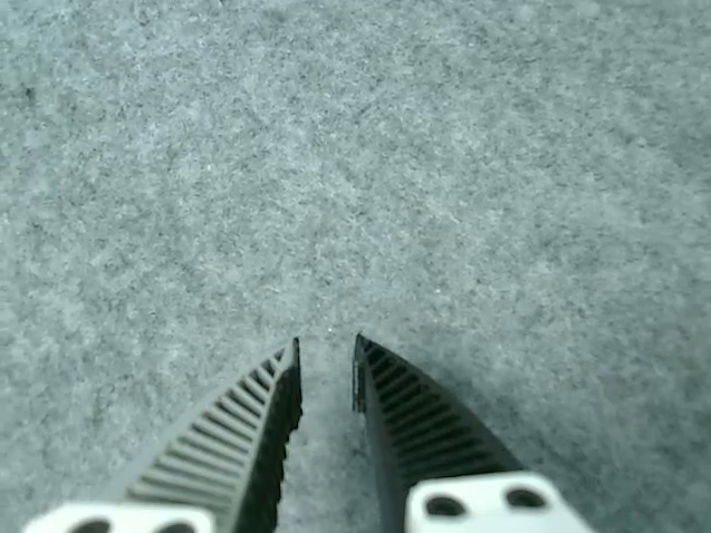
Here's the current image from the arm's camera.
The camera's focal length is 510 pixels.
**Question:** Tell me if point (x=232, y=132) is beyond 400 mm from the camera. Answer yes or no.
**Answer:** No.

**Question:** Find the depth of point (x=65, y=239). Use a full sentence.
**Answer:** The z-distance from the camera to point (x=65, y=239) is 182 mm.

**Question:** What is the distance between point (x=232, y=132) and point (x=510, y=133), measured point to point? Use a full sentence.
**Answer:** The Euclidean distance from point (x=232, y=132) to point (x=510, y=133) measures 102 mm.

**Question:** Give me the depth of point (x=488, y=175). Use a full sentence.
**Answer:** The z-distance from the camera to point (x=488, y=175) is 179 mm.

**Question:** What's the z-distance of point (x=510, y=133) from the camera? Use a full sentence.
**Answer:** Looking through the camera, point (x=510, y=133) is about 182 mm away.

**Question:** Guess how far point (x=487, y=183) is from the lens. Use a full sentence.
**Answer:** The z-distance from the camera to point (x=487, y=183) is 178 mm.

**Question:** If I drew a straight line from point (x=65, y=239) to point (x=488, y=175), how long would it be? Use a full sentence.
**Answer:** The direct distance between point (x=65, y=239) and point (x=488, y=175) works out to 153 mm.

